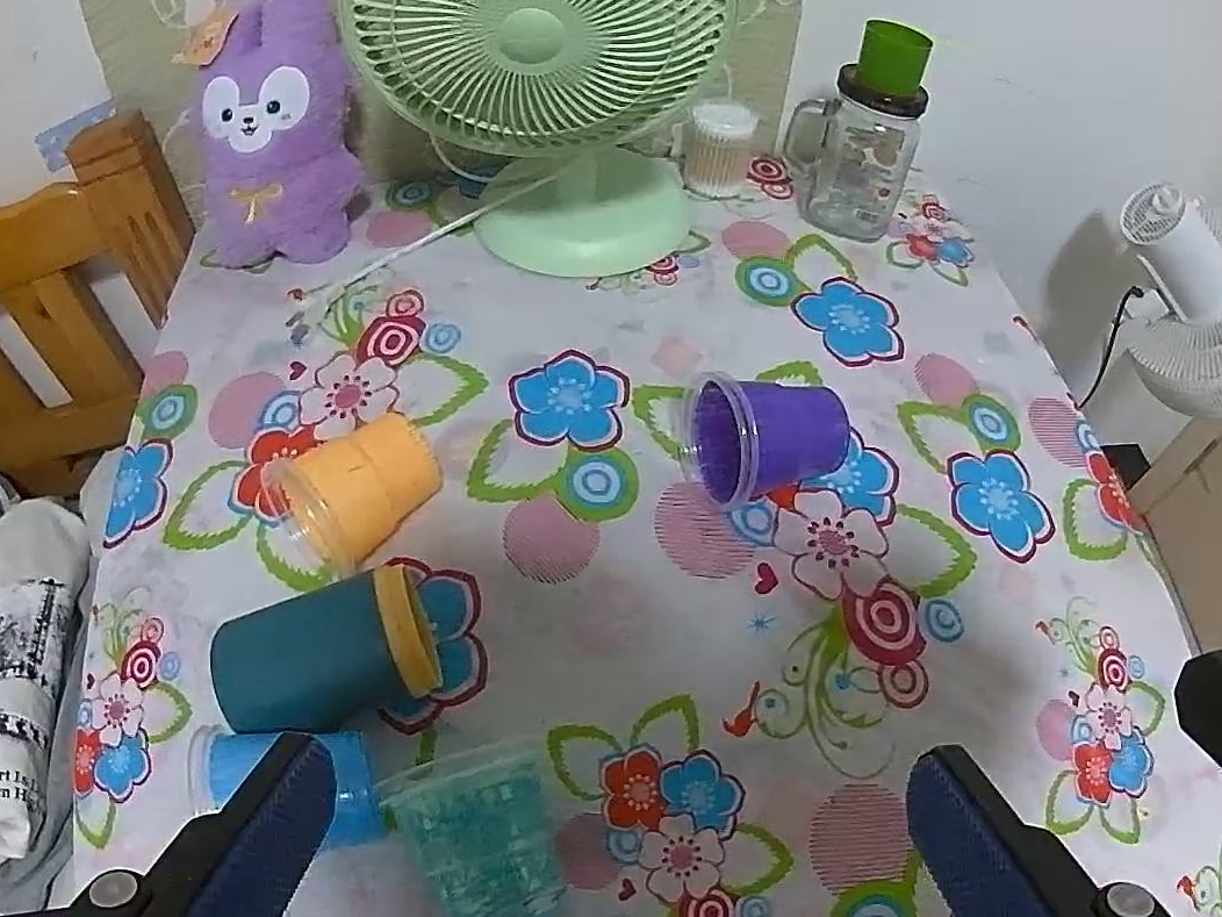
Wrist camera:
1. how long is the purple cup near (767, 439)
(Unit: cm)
9.4
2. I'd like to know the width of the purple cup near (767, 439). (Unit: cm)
6.2
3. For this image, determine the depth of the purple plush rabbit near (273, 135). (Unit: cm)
42.2
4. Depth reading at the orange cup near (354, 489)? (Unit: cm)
34.3
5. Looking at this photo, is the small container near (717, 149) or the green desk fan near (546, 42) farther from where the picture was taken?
small container
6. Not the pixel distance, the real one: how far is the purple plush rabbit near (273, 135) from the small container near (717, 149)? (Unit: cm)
35.2
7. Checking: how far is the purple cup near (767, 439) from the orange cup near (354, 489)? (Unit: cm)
21.2
